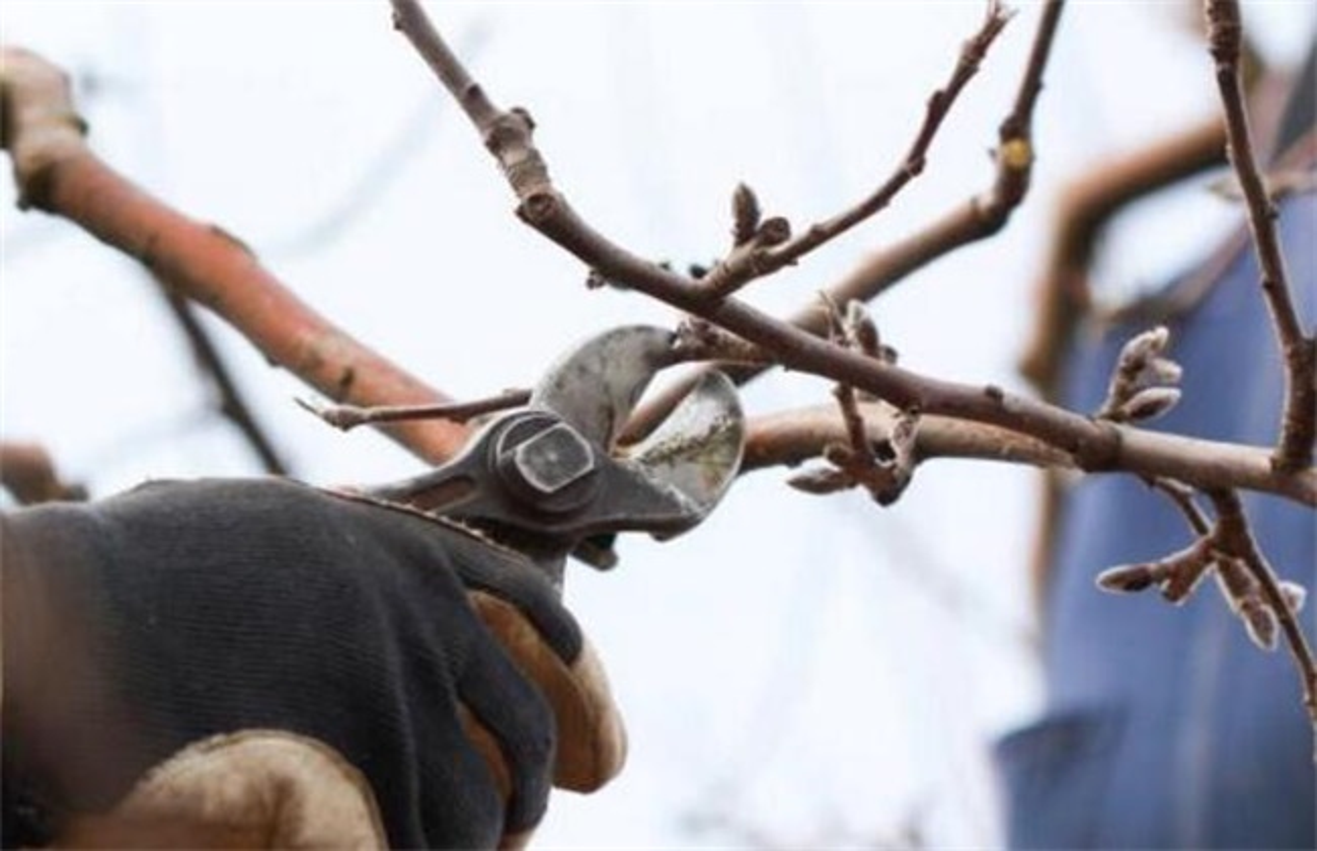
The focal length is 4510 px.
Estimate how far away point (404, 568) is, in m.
1.051
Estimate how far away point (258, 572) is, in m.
1.026
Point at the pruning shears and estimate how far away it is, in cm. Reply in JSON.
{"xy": [584, 460], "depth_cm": 110.6}
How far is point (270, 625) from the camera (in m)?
1.024
